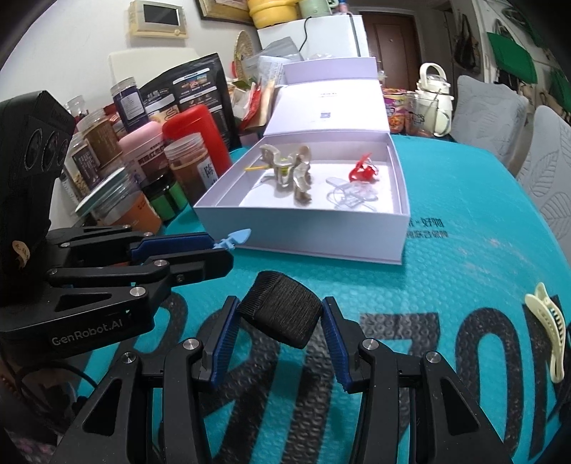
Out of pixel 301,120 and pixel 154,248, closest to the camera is pixel 154,248.
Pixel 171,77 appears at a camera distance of 333 mm.
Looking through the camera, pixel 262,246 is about 235 mm away.
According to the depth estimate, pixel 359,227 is 175 mm from the camera.
